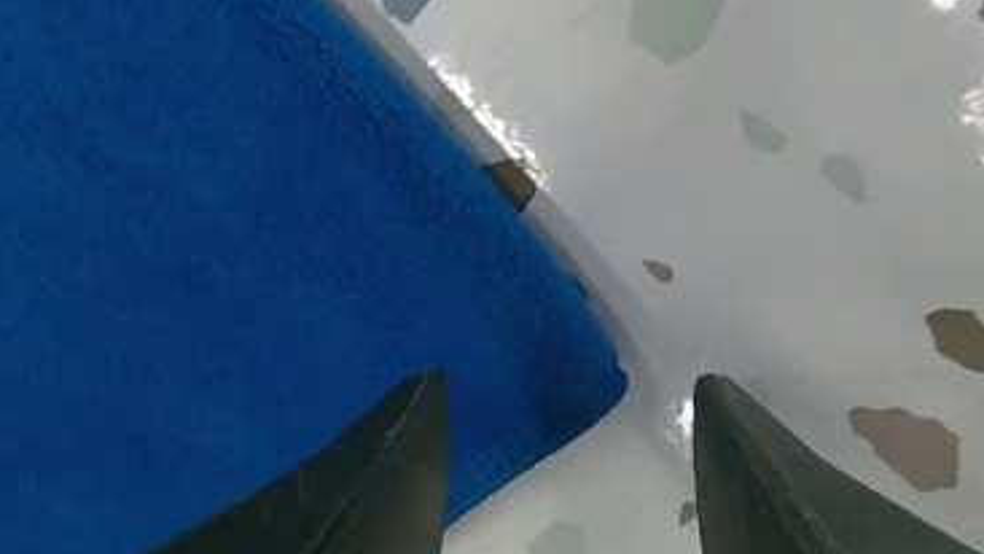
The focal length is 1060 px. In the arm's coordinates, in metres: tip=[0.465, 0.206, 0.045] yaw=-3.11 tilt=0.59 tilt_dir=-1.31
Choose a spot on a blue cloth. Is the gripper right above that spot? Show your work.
Blue cloth: pixel (82, 221)
Going straight down, the gripper lands at: (593, 334)
Error right in the picture ~ -0.090 m
Error up in the picture ~ 0.015 m
Picture right, in the arm's axes = (cos(yaw), sin(yaw)) = (cos(-3.11), sin(-3.11)) = (-1.000, -0.032)
Picture up, in the arm's axes = (-sin(yaw), cos(yaw)) = (0.032, -1.000)
Move = error right * picture right + error up * picture up = -0.090 * (-1.000, -0.032) + 0.015 * (0.032, -1.000) = (0.090, -0.012) m
Target = tip + move = (0.465, 0.206) + (0.090, -0.012) = (0.555, 0.194) m
Length of the move = sqrt(0.090**2 + (-0.012)**2) = 0.091 m
Lined up (within 0.02 m)? 0.091 >= 0.02, so no
